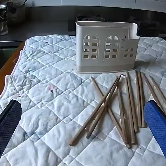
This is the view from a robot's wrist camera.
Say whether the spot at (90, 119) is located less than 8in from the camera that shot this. Nope
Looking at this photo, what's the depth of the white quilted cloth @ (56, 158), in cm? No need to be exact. 24cm
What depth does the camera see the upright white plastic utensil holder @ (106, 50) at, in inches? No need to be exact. 17in
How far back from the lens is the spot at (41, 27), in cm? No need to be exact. 97cm
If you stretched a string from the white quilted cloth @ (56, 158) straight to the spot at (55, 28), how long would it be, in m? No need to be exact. 0.89m
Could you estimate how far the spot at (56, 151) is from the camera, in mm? 246mm
